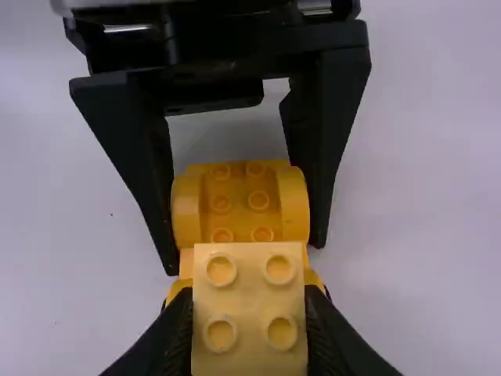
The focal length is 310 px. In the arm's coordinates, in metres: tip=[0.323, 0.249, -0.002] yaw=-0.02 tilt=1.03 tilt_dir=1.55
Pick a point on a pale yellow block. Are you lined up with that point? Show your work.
Pale yellow block: at (250, 309)
Spot straight below the gripper: (253, 304)
Gap right in the image ≈ -0.001 m
Gap up in the image ≈ -0.003 m
Image right, in the arm's axes = (cos(yaw), sin(yaw)) = (cos(-0.02), sin(-0.02)) = (1.000, -0.020)
Image up, in the arm's axes = (-sin(yaw), cos(yaw)) = (0.020, 1.000)
Move = gap right × image right + gap up × image up = -0.001 × (1.000, -0.020) + (-0.003) × (0.020, 1.000) = (-0.001, -0.003) m
Goal = tip + move = (0.323, 0.249) + (-0.001, -0.003) = (0.322, 0.246) m
Distance to move = √((-0.001)² + (-0.003)²) = 0.003 m
Lined up (within 0.02 m)? 0.003 < 0.02, so yes
